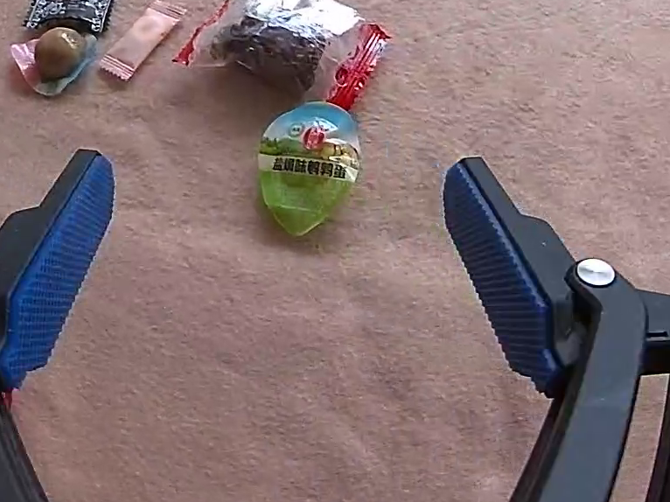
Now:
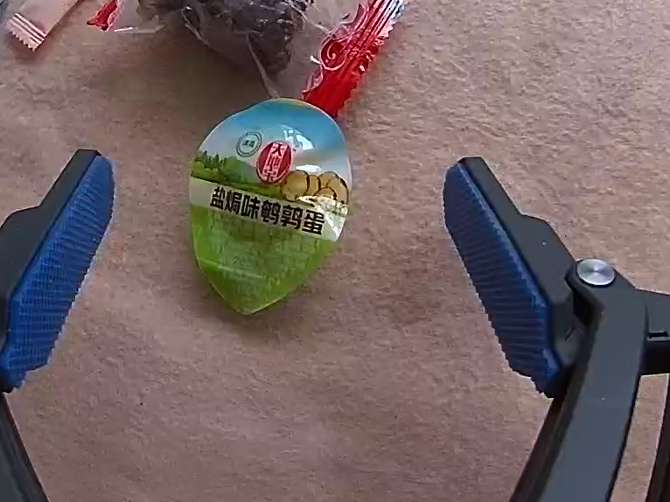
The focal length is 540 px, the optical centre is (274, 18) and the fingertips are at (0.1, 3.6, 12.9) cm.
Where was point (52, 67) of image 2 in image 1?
[141, 92]
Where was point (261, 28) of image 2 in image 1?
[300, 60]
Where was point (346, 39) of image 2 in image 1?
[350, 67]
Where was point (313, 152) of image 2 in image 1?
[336, 132]
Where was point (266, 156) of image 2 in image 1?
[308, 135]
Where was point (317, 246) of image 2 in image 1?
[342, 186]
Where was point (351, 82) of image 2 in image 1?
[354, 94]
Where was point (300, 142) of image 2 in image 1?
[328, 127]
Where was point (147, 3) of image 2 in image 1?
[217, 47]
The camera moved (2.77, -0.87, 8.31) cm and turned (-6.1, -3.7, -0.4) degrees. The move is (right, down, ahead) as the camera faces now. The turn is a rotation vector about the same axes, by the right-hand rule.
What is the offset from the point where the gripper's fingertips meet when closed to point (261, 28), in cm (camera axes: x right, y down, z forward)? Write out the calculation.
Match in image 1: (300, 60)
Lens distortion: small
Corrected for the turn = (300, 60) rotated by (6.1, 3.7, 0.4) degrees = (335, 3)
Shift in x = 335 - 261 = 74 px
Pixels from centre = 335 - 274 = 61 px
Depth = (focal length × move right - pixels from centre × move ahead) / shift = (540 × 2.77 - 61 × 8.31) / 74 = (1495.8 - 506.91) / 74 = 988.89 / 74 = 13.4 cm
Right of the camera = (x - centre x) × depth / focal length = (261 - 274) × 13.4 / 540 = -0.3 cm
Down from the camera = (y - centre y) × depth / focal length = (28 - 18) × 13.4 / 540 = 0.2 cm
From the fingertips = (right, down, depth) - fingertips = (-0.3, 0.2, 13.4) - (0.1, 3.6, 12.9) = (-0.4, -3.4, 0.5) cm
Is that point where the fingertips would close? no
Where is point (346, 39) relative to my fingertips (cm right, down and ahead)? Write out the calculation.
Match in image 1: (350, 67)
Lens distortion: small
Corrected for the turn = (350, 67) rotated by (6.1, 3.7, 0.4) degrees = (385, 10)
Shift in x = 385 - 346 = 39 px
Pixels from centre = 385 - 274 = 111 px
Depth = (focal length × move right - pixels from centre × move ahead) / shift = (540 × 2.77 - 111 × 8.31) / 39 = (1495.8 - 922.41) / 39 = 573.39 / 39 = 14.7 cm
Right of the camera = (x - centre x) × depth / focal length = (346 - 274) × 14.7 / 540 = 2.0 cm
Down from the camera = (y - centre y) × depth / focal length = (39 - 18) × 14.7 / 540 = 0.6 cm
From the fingertips = (right, down, depth) - fingertips = (2.0, 0.6, 14.7) - (0.1, 3.6, 12.9) = (1.9, -3.0, 1.8) cm
Is that point where the fingertips would close? no
